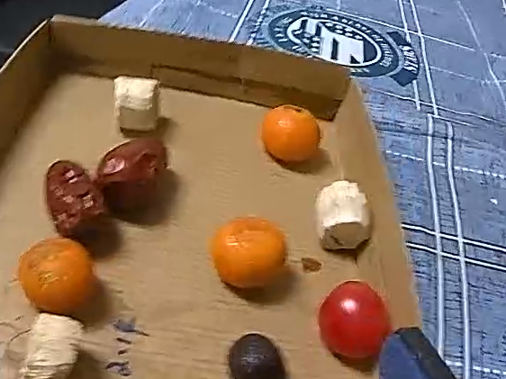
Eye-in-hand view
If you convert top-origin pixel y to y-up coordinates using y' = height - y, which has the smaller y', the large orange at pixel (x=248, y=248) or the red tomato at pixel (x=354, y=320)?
The red tomato
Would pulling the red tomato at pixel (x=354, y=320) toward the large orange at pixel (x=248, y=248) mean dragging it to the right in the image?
No
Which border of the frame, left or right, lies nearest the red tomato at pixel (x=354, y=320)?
Right
